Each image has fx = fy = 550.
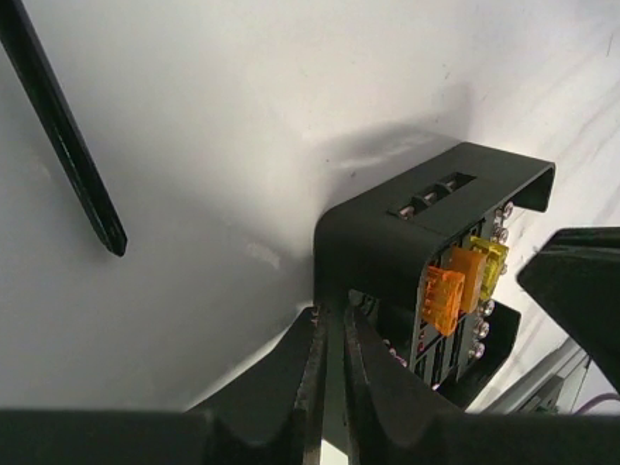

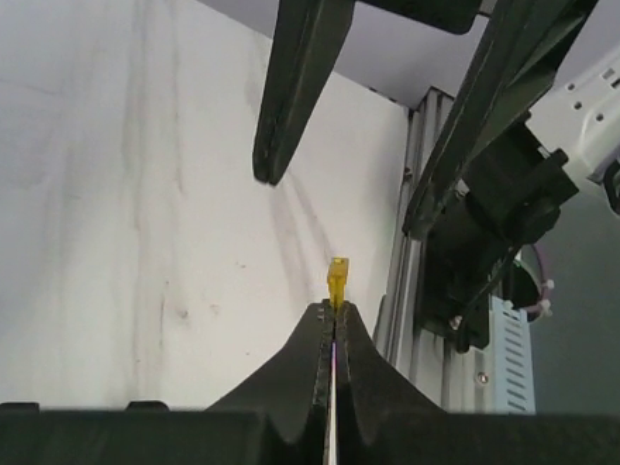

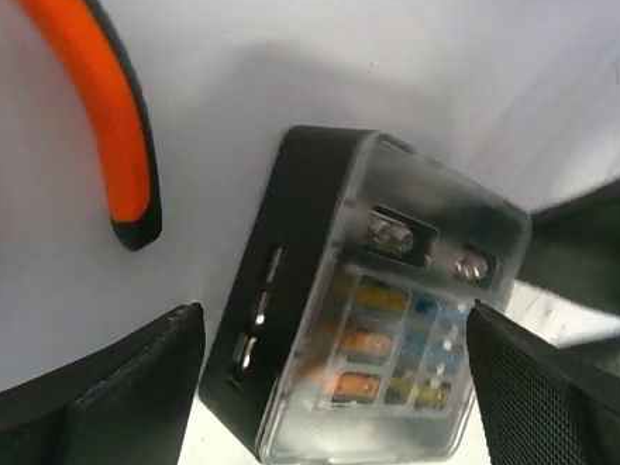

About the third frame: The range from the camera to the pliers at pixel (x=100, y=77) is 11.0 cm.
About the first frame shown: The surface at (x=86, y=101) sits 8.3 cm from the camera.
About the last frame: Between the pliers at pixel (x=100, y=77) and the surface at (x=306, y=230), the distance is 5.8 cm.
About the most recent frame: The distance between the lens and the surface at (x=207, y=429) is 16.5 cm.
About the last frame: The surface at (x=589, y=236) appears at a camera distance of 19.1 cm.
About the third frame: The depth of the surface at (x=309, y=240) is 13.9 cm.
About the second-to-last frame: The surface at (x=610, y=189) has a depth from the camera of 73.0 cm.
